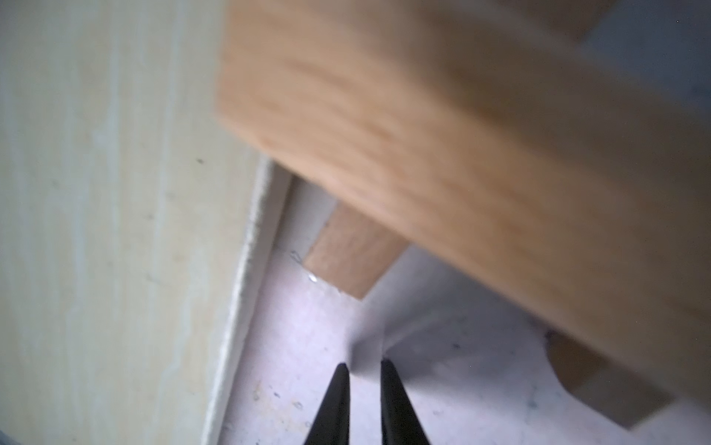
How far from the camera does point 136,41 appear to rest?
0.064 meters

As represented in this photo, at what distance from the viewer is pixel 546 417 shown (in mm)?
82

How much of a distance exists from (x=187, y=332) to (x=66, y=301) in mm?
68

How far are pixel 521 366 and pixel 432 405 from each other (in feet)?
0.114

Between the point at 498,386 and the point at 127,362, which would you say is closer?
the point at 498,386

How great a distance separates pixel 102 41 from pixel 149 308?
0.079 metres

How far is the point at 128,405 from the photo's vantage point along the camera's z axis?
4.81 inches

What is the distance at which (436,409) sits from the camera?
0.306 ft

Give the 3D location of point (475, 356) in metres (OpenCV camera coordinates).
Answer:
(0.039, 0.039, 0.083)

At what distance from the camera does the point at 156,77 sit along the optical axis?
6.5cm

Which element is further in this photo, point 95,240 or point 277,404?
point 277,404

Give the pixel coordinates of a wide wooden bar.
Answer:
(442,154)

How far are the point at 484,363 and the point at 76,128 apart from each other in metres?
0.148

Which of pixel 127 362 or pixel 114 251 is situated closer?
pixel 114 251

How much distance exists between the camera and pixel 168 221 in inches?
3.01

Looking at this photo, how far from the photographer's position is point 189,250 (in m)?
0.077

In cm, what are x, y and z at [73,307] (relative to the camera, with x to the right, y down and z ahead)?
(-12.4, 3.2, 10.8)

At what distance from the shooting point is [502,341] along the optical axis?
0.258 feet
